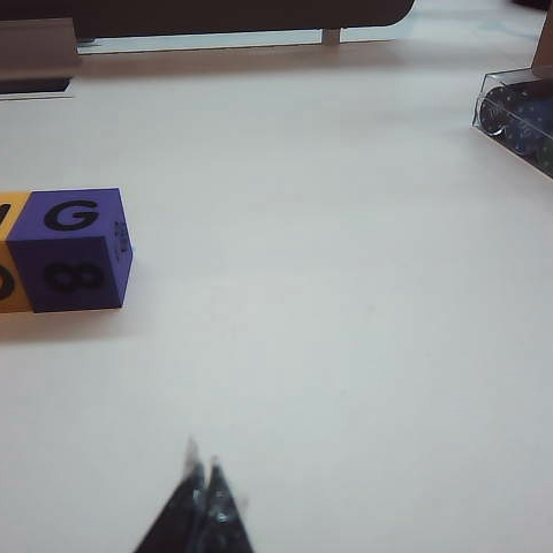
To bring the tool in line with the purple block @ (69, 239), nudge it left.
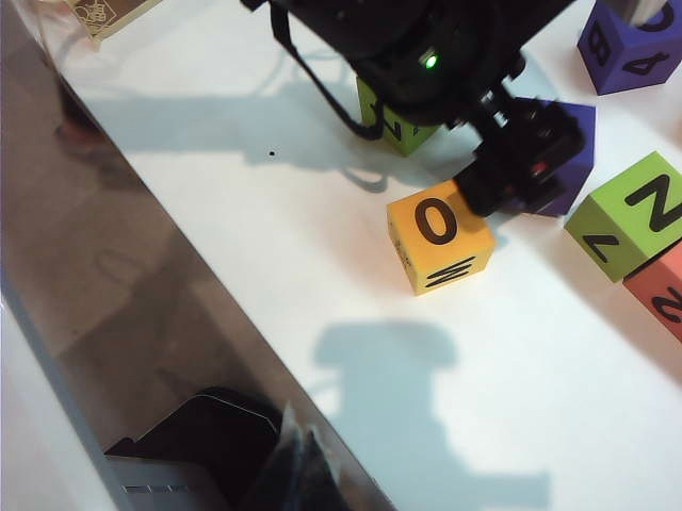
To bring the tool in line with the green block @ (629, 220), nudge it right.
